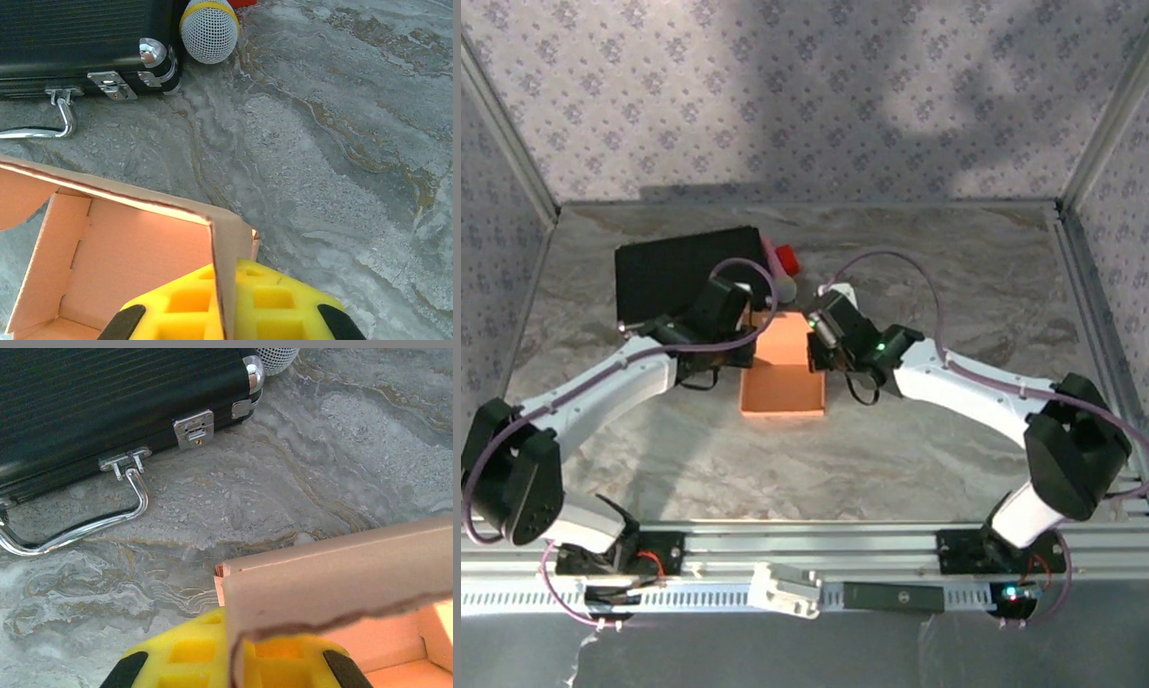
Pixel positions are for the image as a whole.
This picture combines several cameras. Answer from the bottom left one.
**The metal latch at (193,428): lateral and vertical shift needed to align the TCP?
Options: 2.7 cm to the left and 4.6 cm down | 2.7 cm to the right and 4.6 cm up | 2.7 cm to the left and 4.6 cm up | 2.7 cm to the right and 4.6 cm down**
2.7 cm to the left and 4.6 cm up

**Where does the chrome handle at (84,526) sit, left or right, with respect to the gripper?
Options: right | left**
left

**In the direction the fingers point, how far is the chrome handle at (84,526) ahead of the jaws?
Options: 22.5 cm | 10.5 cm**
10.5 cm

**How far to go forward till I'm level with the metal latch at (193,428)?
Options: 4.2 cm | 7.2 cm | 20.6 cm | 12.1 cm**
12.1 cm

